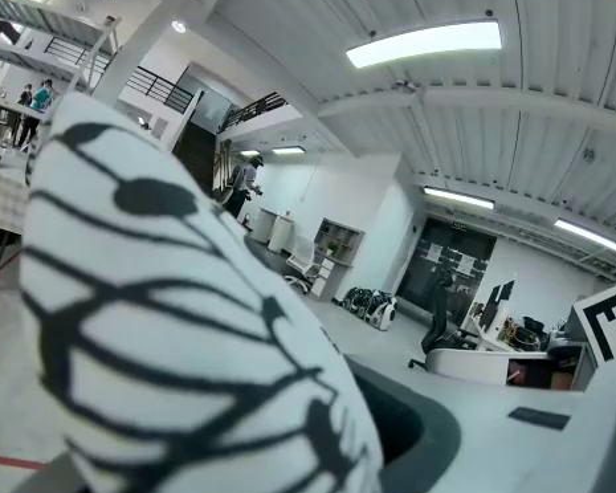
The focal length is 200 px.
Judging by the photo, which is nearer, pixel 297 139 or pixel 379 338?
pixel 379 338

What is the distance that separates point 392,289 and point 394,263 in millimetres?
994

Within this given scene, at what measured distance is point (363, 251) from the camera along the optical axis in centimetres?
317.1

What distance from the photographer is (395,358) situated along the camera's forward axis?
1.95 meters

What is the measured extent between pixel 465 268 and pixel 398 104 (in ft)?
13.50

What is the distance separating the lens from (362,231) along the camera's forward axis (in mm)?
3132

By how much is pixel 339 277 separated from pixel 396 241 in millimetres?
1631

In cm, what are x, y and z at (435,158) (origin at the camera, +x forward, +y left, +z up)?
(271.0, -202.1, 144.9)

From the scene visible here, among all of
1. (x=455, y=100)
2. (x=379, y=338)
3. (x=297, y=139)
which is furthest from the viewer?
(x=297, y=139)

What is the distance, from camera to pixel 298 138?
4296mm

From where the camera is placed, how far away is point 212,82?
18.539ft

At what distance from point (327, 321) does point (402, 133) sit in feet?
9.44

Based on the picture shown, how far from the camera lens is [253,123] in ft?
14.39

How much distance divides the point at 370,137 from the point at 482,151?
1.76m

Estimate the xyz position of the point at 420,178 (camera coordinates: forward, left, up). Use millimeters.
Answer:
(3357, -2119, 1323)

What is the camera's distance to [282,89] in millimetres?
2342

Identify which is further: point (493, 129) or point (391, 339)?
point (391, 339)

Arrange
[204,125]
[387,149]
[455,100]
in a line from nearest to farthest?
[455,100] → [387,149] → [204,125]

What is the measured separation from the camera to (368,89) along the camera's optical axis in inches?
80.32

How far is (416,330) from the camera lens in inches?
134.67

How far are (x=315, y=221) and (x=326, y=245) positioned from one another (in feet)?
2.15

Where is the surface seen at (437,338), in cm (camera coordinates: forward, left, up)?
(164.5, -128.7, -92.7)

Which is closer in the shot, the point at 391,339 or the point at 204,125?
the point at 391,339
